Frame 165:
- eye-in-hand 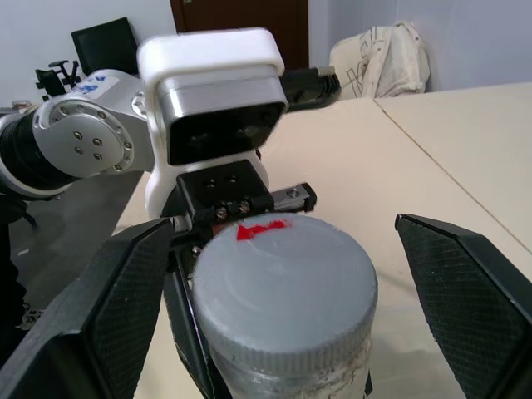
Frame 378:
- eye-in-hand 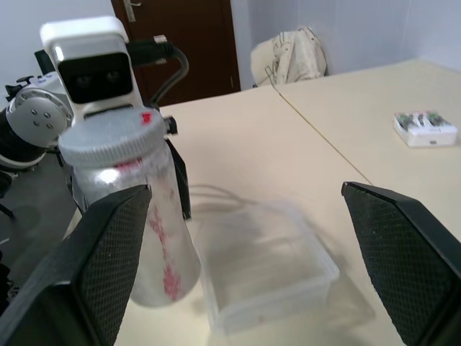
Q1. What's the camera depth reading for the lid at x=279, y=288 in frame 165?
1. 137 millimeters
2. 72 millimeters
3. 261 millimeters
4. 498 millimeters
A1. 2

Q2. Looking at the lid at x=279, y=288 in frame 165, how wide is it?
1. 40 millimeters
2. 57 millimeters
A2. 1

